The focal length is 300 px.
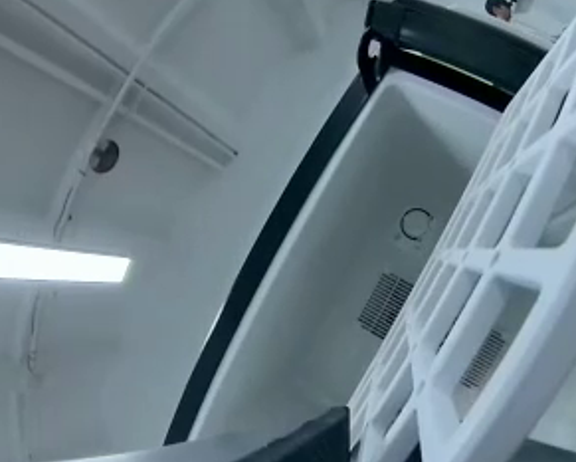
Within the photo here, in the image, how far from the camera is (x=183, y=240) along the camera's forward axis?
317.8cm

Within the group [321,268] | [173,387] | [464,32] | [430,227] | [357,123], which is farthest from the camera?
[173,387]

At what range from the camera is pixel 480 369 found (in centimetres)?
30.8

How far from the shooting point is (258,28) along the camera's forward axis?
263.4cm

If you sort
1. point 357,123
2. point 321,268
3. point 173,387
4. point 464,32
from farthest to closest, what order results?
point 173,387 → point 321,268 → point 357,123 → point 464,32

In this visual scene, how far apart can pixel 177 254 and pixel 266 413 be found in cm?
307.1

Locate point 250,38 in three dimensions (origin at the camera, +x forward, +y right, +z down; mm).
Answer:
(2637, -420, -1764)

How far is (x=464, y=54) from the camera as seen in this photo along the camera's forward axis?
0.553 ft

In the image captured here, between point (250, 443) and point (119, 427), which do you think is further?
point (119, 427)

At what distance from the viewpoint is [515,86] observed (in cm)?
15.5

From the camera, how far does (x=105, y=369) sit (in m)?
3.03

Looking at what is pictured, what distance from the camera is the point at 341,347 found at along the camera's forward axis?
1.267ft

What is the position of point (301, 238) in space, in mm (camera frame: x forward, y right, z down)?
(230, 10, 6)

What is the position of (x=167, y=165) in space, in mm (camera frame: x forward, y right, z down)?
(2713, -1082, -579)

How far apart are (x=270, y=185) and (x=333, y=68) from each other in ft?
4.54

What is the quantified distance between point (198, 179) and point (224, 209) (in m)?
0.39

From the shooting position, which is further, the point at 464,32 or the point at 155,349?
the point at 155,349

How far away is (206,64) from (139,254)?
1786 mm

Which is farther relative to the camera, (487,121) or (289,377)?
(289,377)

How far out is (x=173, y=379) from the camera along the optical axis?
301.6cm

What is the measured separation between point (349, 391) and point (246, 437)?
0.35m

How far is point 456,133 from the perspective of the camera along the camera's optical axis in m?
0.22

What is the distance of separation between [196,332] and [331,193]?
3.11 meters
